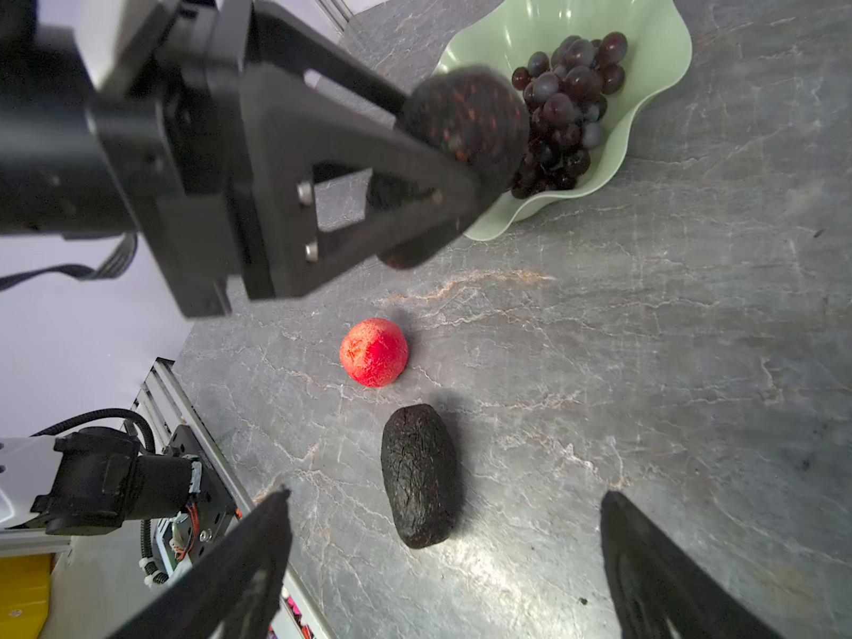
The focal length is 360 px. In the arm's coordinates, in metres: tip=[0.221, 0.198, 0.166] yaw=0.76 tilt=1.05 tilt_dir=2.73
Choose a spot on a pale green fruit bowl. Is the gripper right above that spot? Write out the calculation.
Pale green fruit bowl: at (525, 27)
Where the gripper would land: (586, 503)
Offset right in the picture ≈ 0.022 m, after correcting for the viewing angle (in raw pixels, the point is left of the landing spot)
Offset up in the picture ≈ 0.354 m
Picture right, in the arm's axes = (cos(yaw), sin(yaw)) = (cos(0.76), sin(0.76)) = (0.725, 0.689)
Picture up, in the arm's axes = (-sin(yaw), cos(yaw)) = (-0.689, 0.725)
Move = offset right × picture right + offset up × picture up = 0.022 × (0.725, 0.689) + 0.354 × (-0.689, 0.725) = (-0.228, 0.272) m
New position = tip + move = (0.221, 0.198) + (-0.228, 0.272) = (-0.007, 0.470) m
Length of the move = √((-0.228)² + 0.272²) = 0.355 m
Lined up (within 0.02 m)? 0.355 ≥ 0.02, so no
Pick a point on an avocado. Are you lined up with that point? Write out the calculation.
Avocado: at (418, 451)
Where the gripper would land: (586, 503)
Offset right in the picture ≈ -0.092 m
Offset up in the picture ≈ 0.029 m
Picture right, in the arm's axes = (cos(yaw), sin(yaw)) = (cos(0.76), sin(0.76)) = (0.725, 0.689)
Picture up, in the arm's axes = (-sin(yaw), cos(yaw)) = (-0.689, 0.725)
Move = offset right × picture right + offset up × picture up = -0.092 × (0.725, 0.689) + 0.029 × (-0.689, 0.725) = (-0.087, -0.042) m
New position = tip + move = (0.221, 0.198) + (-0.087, -0.042) = (0.134, 0.156) m
Length of the move = √((-0.087)² + (-0.042)²) = 0.097 m
Lined up (within 0.02 m)? 0.097 ≥ 0.02, so no
